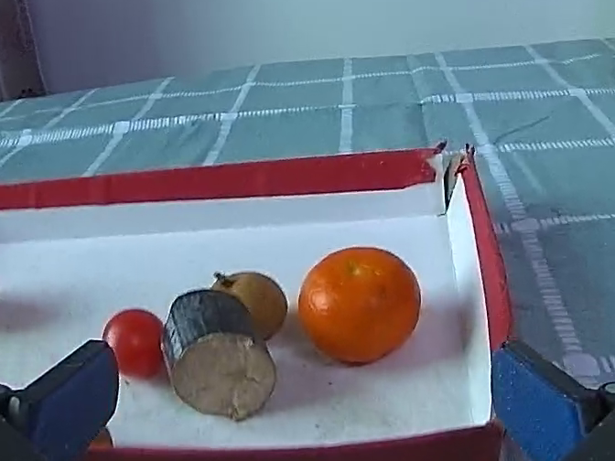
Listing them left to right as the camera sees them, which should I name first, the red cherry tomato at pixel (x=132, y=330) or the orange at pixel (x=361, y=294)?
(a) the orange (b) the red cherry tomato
b
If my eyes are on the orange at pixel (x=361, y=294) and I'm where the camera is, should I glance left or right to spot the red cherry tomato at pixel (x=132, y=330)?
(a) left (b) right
a
